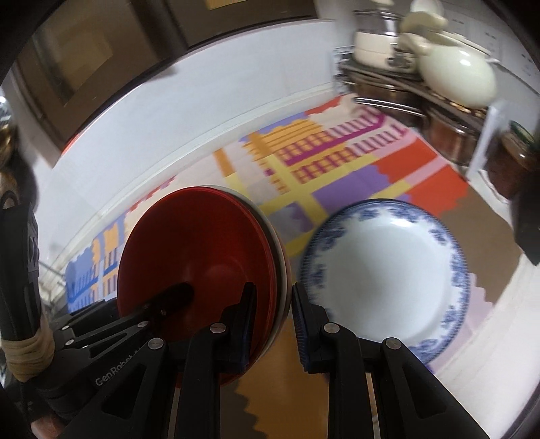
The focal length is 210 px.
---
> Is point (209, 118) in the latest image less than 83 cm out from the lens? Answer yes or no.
Yes
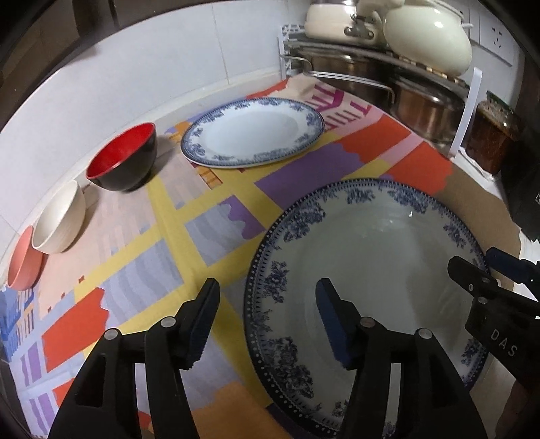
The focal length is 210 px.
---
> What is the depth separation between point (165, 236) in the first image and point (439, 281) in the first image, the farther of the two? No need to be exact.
4 cm
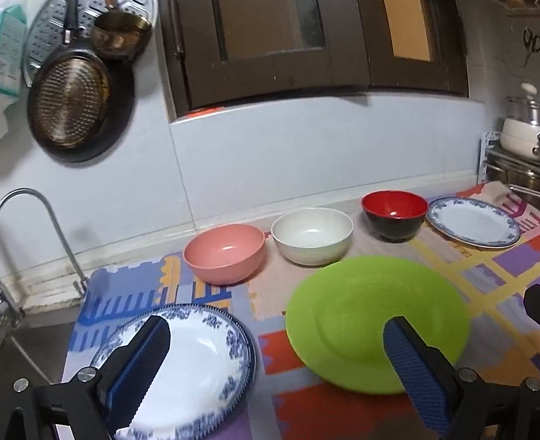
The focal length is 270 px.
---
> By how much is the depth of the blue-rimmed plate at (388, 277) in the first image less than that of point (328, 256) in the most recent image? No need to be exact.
16 cm
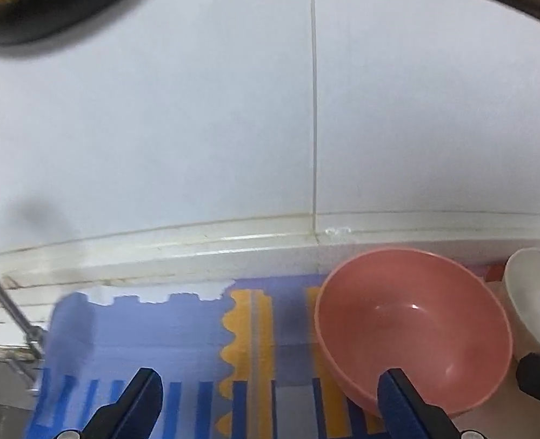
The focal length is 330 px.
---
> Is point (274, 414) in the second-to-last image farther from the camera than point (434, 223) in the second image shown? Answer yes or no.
Yes
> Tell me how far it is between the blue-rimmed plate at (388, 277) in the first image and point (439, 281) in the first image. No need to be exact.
7 cm
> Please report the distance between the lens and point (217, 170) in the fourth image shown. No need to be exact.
24 cm
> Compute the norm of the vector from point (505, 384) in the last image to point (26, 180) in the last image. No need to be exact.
41 cm
